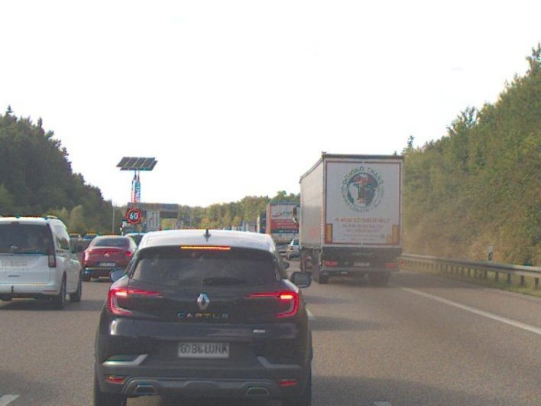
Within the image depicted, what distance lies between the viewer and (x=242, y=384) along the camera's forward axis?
937cm

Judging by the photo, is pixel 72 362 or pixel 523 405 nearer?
pixel 523 405

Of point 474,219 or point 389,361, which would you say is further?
point 474,219

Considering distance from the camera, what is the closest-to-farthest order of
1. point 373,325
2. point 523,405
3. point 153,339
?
point 153,339
point 523,405
point 373,325

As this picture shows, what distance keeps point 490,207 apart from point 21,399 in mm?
59374

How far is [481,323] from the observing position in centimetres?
2246

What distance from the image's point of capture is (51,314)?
930 inches

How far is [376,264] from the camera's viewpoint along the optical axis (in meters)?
38.9

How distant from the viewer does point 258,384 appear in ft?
31.0

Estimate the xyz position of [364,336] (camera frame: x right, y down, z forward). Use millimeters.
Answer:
(1467, 2004, 19291)

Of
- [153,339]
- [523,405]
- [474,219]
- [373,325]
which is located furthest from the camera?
[474,219]

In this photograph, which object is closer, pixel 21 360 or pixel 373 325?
pixel 21 360

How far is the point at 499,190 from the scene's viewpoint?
68629 millimetres

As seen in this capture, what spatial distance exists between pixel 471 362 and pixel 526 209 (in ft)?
136

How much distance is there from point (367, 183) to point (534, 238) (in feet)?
53.2

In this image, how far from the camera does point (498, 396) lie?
39.9ft

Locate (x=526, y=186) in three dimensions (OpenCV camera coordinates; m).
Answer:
(13.26, -0.83, 64.01)

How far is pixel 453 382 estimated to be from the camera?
13.4 metres

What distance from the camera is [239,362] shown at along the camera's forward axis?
948 centimetres

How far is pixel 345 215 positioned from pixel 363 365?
2382 centimetres

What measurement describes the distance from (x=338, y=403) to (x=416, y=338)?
772 cm

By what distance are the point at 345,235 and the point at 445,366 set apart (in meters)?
23.6

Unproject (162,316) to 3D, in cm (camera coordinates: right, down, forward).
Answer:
(-83, 83, 949)
